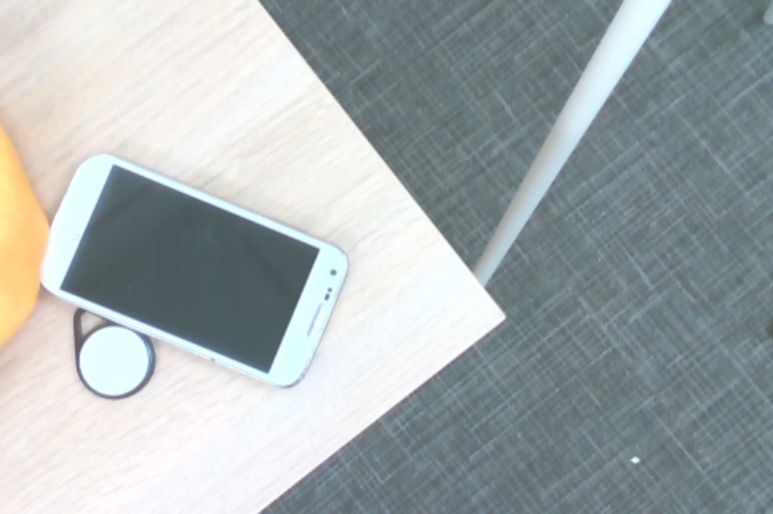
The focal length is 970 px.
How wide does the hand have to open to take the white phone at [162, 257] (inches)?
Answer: Around 2.6 inches
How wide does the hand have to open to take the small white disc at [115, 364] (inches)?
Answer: Around 1.2 inches
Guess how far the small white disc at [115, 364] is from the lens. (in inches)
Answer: Around 16.9 inches
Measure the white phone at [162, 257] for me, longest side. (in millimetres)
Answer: Around 126 millimetres
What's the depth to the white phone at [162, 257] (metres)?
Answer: Around 0.428 metres
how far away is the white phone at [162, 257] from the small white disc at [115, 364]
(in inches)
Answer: Around 2.0 inches
